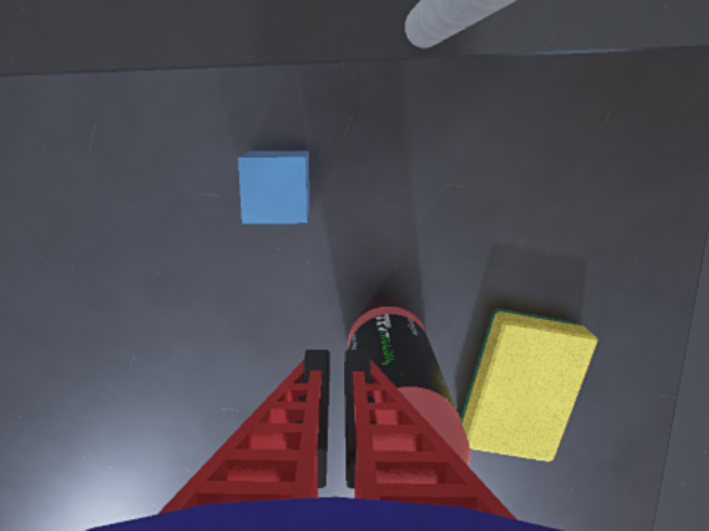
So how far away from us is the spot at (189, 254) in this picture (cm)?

38.2 centimetres.

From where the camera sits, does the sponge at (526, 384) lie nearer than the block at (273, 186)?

No.

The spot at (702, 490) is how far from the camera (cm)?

159.0 centimetres.

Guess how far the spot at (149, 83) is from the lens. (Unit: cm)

34.5 centimetres.

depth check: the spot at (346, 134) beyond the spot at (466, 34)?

No.

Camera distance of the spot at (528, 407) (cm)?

39.9 centimetres.

